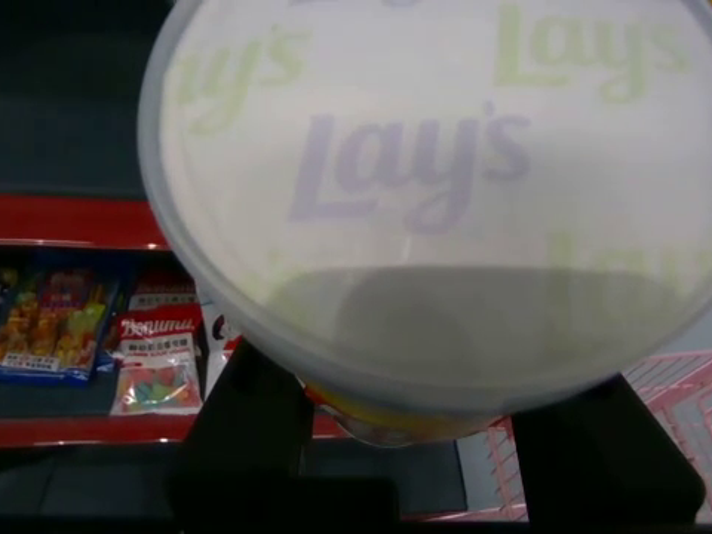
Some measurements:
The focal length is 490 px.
Query: Find the distance between the spot at pixel x=57, y=147 and the camera. Use centimetres.
Result: About 43.8 cm.
Query: How far into the scene is the spot at pixel x=98, y=217, counting from the camera (centimetres)?
Result: About 39.8 cm.
Query: What's the camera depth reading for the spot at pixel x=114, y=66 (centimetres)?
Result: About 54.9 cm.
Query: depth from camera for the spot at pixel x=48, y=414
Use centimetres.
Result: About 70.0 cm.
Query: The spot at pixel x=334, y=462 and the spot at pixel x=123, y=22: which of them is farther from the lens?
Result: The spot at pixel x=334, y=462.
Query: how far between the spot at pixel x=98, y=217 and the spot at pixel x=123, y=22
Use centimetres.
Result: About 32.6 cm.
